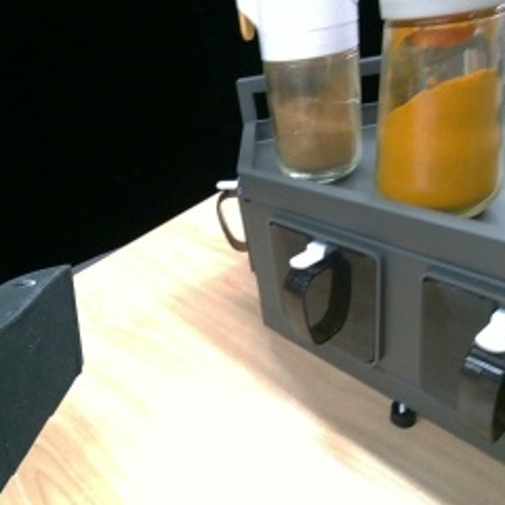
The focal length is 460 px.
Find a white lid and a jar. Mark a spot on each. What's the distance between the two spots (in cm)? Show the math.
White lid: at (306, 26), depth ≈ 25.0 cm
Jar: at (442, 91), depth ≈ 20.6 cm
Gap in the image plane ≈ 7.7 cm
Depth gap = 25.0 − 20.6 = 4.4 cm
Straight-line distance = √(gap in the image plane² + depth gap²) = √(7.7² + 4.4²) = 8.9 cm
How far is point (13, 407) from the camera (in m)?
0.072
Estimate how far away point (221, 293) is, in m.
0.446
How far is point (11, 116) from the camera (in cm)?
102.5
